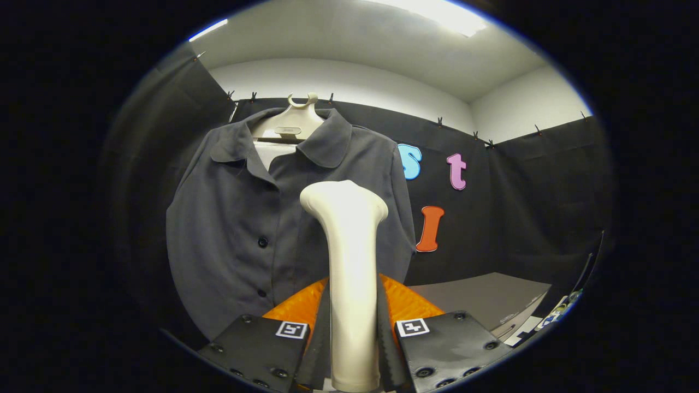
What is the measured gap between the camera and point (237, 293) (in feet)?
0.707

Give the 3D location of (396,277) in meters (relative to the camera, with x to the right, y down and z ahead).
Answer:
(0.066, 0.134, 0.256)

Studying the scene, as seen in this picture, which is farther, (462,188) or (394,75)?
(394,75)

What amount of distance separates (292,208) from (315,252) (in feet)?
0.281

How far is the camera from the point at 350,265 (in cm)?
11.8

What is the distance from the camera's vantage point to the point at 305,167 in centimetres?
27.6

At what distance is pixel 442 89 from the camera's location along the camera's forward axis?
1883 millimetres

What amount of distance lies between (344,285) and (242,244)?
213 millimetres

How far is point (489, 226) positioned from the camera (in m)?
1.157

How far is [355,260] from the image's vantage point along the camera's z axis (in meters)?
0.121

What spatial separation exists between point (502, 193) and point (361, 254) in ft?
5.060

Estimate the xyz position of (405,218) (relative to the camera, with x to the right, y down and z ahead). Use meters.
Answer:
(0.083, 0.028, 0.283)

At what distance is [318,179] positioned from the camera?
0.916 ft

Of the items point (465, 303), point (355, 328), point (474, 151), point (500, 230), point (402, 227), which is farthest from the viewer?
point (474, 151)

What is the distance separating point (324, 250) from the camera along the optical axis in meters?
0.261

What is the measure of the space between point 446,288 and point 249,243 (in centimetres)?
56.6

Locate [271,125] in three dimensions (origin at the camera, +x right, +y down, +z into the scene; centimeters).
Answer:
(-17.0, -18.2, 30.3)

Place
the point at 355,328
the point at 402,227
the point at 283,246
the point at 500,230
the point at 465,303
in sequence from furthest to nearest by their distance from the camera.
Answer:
the point at 500,230 → the point at 465,303 → the point at 402,227 → the point at 283,246 → the point at 355,328

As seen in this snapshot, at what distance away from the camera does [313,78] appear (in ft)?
4.933

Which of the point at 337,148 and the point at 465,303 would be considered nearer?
the point at 337,148

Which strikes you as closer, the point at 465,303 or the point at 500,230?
the point at 465,303

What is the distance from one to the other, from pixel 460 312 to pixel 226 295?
33.4cm

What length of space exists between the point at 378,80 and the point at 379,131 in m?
1.329
